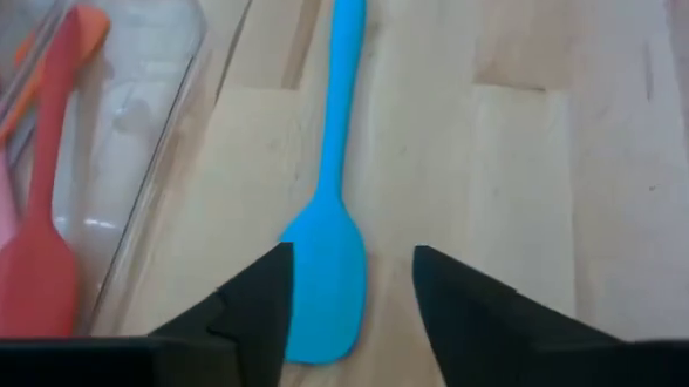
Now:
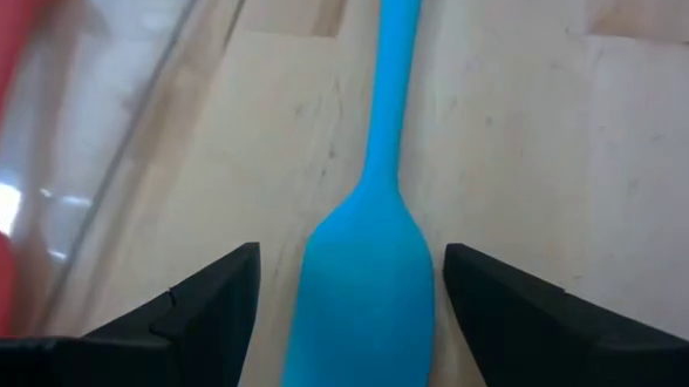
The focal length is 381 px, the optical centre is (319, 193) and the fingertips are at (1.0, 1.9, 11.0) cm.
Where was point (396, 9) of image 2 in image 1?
[337, 74]
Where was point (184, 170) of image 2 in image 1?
[191, 192]
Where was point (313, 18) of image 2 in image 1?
[281, 76]
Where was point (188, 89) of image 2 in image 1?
[190, 132]
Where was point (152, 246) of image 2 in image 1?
[173, 249]
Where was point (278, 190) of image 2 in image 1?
[260, 204]
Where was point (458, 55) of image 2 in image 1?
[383, 102]
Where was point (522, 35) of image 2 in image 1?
[428, 86]
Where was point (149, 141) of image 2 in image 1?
[164, 171]
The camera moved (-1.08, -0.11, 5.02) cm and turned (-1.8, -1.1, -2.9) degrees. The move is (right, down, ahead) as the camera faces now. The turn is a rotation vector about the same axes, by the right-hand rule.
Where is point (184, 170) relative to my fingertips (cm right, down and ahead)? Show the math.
Match in image 1: (191, 192)
Lens distortion: small
Without the rotation = (191, 192) rotated by (1.8, 1.1, 2.9) degrees = (199, 174)
Shift in x = 199 - 184 = 15 px
Pixels from centre = 199 - 319 = -120 px
Depth = (focal length * move right - pixels from centre * move ahead) / shift = (381 * (-1.08) - (-120) * 5.02) / 15 = (-411.48 - (-602.4)) / 15 = 190.92 / 15 = 12.7 cm
Right of the camera = (x - centre x) * depth / focal length = (184 - 319) * 12.7 / 381 = -4.5 cm
Down from the camera = (y - centre y) * depth / focal length = (170 - 193) * 12.7 / 381 = -0.8 cm
Offset = (right, down, depth) - fingertips = (-4.5, -0.8, 12.7) - (1.0, 1.9, 11.0) = (-5.5, -2.7, 1.7) cm
Between the fingers? no
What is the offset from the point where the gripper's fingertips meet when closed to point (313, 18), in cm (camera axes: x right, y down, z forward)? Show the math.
Match in image 1: (281, 76)
Lens distortion: small
Without the rotation = (281, 76) rotated by (1.8, 1.1, 2.9) degrees = (294, 61)
Shift in y = 61 - 18 = 43 px
Pixels from centre = 61 - 193 = -132 px
Depth = (focal length * move down - pixels from centre * move ahead) / shift = (381 * (-0.11) - (-132) * 5.02) / 43 = (-41.91 - (-662.64)) / 43 = 620.73 / 43 = 14.4 cm
Right of the camera = (x - centre x) * depth / focal length = (313 - 319) * 14.4 / 381 = -0.2 cm
Down from the camera = (y - centre y) * depth / focal length = (18 - 193) * 14.4 / 381 = -6.6 cm
Offset = (right, down, depth) - fingertips = (-0.2, -6.6, 14.4) - (1.0, 1.9, 11.0) = (-1.2, -8.5, 3.4) cm
Between the fingers? no
